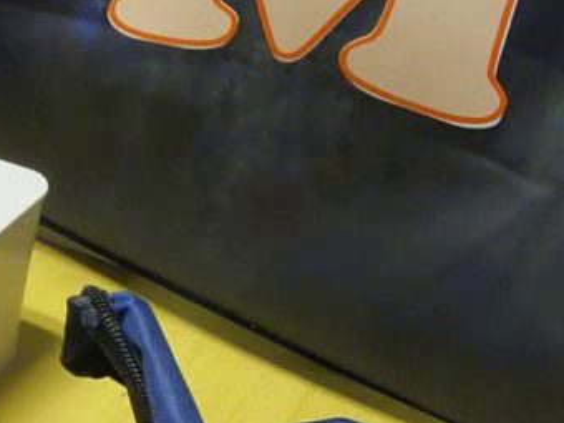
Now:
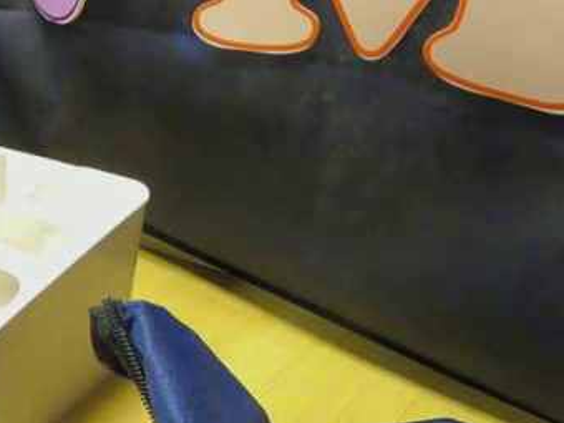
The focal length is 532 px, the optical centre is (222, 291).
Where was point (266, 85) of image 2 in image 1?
[174, 79]
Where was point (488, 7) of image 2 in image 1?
[411, 19]
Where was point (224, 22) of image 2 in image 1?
[141, 13]
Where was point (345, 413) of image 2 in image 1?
[236, 413]
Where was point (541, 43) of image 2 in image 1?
[458, 58]
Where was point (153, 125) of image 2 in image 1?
[51, 114]
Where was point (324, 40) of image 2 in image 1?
[240, 38]
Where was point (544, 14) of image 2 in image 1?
[466, 30]
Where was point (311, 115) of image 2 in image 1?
[217, 113]
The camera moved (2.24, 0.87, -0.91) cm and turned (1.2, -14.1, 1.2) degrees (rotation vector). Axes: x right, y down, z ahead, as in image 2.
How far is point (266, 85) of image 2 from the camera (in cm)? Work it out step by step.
Same point in image 1: (174, 79)
Lens distortion: too large to triangulate
Depth by eye ≈ 48.8 cm
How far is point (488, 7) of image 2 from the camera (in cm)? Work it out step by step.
Same point in image 1: (411, 19)
Lens distortion: too large to triangulate
Depth by eye ≈ 32.8 cm
